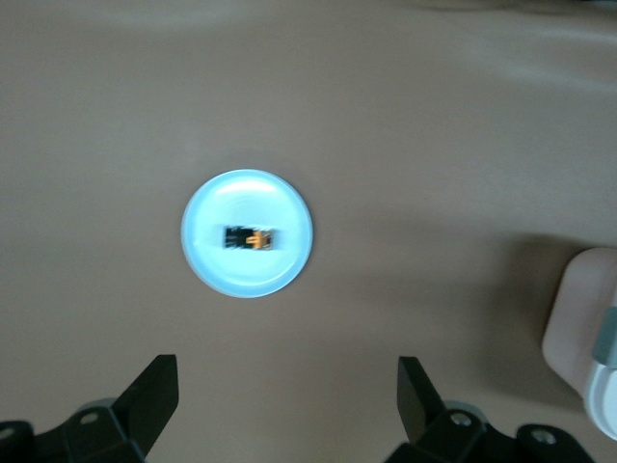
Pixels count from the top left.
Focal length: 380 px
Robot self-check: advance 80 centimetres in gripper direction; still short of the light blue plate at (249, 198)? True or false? False
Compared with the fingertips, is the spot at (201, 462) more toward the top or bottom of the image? Bottom
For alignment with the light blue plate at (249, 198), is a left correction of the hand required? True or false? True
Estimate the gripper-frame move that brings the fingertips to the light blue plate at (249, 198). 8.1 centimetres to the left, then 8.3 centimetres up, then 38.8 centimetres forward
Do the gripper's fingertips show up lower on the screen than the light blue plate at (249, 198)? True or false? True
